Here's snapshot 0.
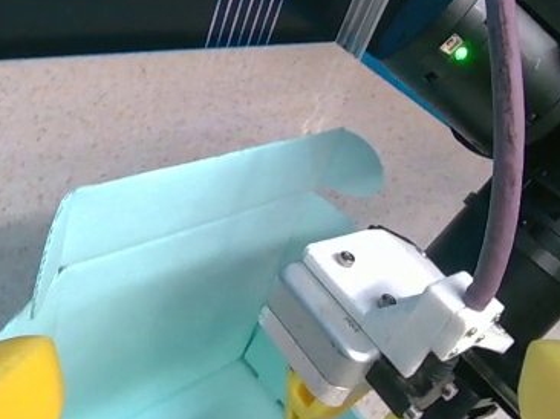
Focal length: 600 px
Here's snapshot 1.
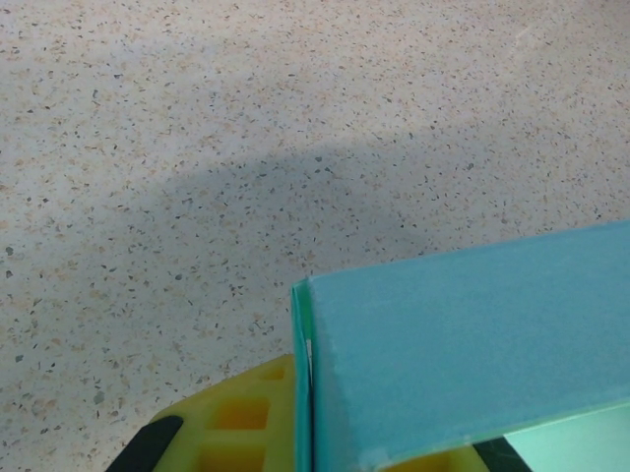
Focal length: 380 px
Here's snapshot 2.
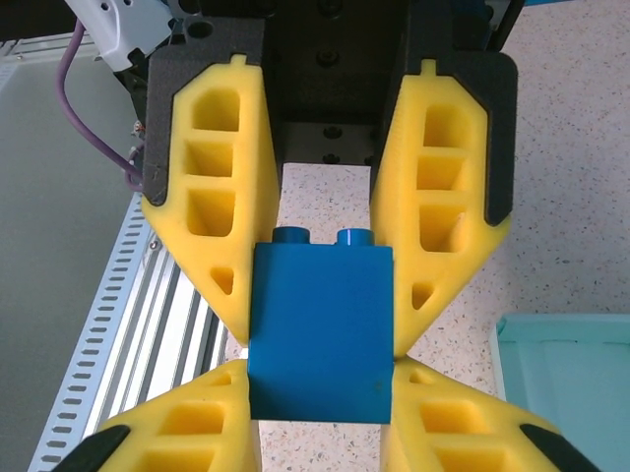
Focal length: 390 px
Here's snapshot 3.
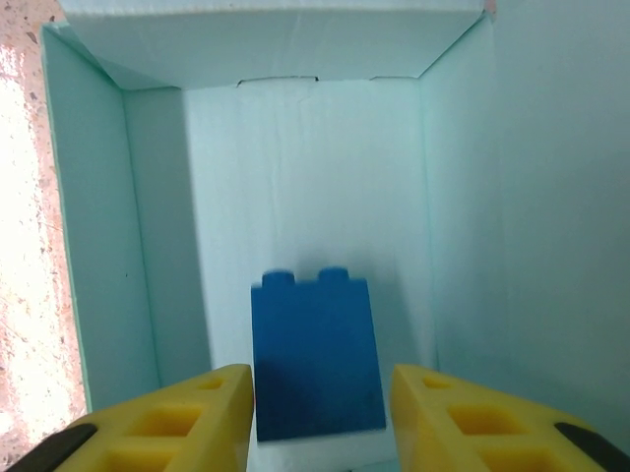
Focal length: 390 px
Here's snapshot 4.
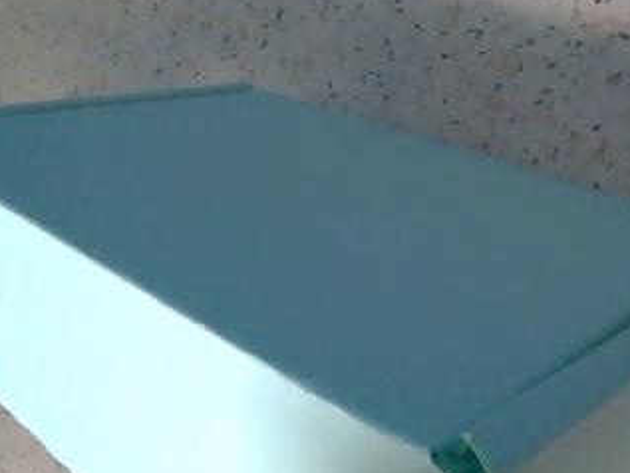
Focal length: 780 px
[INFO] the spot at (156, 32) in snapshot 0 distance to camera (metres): 0.70
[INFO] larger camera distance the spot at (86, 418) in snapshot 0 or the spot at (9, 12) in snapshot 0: spot at (9, 12) in snapshot 0
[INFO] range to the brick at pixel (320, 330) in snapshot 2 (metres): 0.08
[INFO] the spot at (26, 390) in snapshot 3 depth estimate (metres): 0.12
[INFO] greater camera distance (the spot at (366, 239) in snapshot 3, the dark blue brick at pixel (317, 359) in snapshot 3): spot at (366, 239) in snapshot 3
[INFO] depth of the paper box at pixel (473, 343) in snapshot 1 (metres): 0.06
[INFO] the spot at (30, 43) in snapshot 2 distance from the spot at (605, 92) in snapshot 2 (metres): 0.92
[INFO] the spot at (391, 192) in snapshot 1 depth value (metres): 0.24
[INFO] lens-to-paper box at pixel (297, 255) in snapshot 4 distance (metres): 0.12
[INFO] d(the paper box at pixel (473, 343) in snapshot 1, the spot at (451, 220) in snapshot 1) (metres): 0.19
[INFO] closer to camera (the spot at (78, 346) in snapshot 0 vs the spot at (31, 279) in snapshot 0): spot at (78, 346) in snapshot 0
